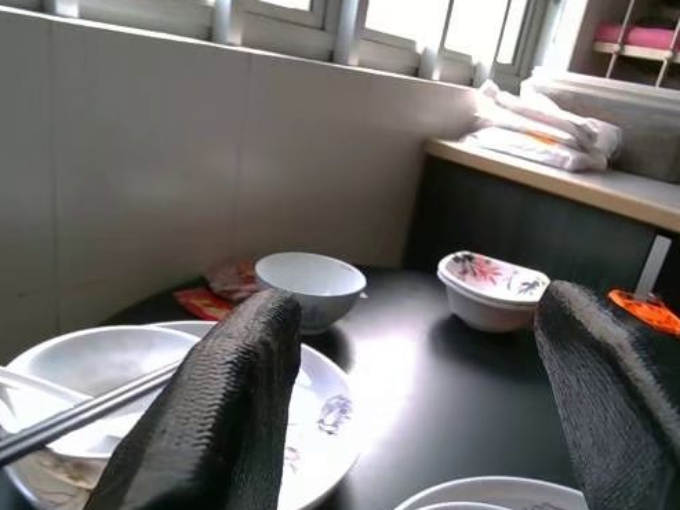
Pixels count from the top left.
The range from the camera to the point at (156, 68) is fifty centimetres.
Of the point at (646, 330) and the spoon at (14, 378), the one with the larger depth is the spoon at (14, 378).
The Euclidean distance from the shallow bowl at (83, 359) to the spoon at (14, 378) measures four centimetres.
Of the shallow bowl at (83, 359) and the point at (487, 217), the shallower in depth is the shallow bowl at (83, 359).
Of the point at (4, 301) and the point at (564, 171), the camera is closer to the point at (4, 301).
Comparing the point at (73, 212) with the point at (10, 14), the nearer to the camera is the point at (10, 14).
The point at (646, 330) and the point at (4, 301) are fifty-one centimetres apart.
